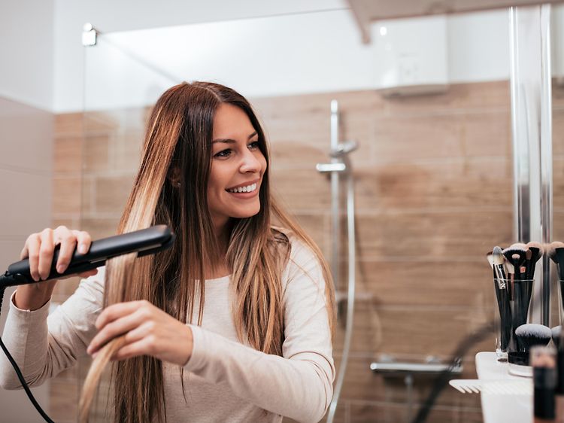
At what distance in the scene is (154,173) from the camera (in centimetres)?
96

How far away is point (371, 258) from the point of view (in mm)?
1468

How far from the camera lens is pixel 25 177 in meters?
1.73

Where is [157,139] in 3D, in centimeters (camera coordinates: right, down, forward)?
(-22, -13, 99)

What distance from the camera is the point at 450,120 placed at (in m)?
1.39

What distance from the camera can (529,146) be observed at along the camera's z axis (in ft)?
3.47

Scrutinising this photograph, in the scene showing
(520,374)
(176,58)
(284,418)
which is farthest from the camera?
(176,58)

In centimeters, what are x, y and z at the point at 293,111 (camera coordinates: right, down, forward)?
(3, -27, 152)

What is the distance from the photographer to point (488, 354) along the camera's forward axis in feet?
2.90

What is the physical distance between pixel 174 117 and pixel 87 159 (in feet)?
2.35

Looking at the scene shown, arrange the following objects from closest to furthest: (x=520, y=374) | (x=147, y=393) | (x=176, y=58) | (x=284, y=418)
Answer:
(x=520, y=374) → (x=147, y=393) → (x=284, y=418) → (x=176, y=58)

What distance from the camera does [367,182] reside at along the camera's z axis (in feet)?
4.86

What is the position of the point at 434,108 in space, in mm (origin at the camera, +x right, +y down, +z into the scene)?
(376, -256, 1396)

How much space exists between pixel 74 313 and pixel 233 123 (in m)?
0.45

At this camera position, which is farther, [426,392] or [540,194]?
[426,392]

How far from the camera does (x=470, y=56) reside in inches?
52.8

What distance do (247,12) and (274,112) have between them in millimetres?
423

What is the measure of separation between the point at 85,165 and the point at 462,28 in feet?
3.49

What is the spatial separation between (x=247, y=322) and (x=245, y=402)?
0.13m

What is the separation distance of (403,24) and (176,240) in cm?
77

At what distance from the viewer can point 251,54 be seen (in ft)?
4.93

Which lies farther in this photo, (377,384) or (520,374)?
(377,384)

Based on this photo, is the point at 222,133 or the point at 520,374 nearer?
the point at 520,374
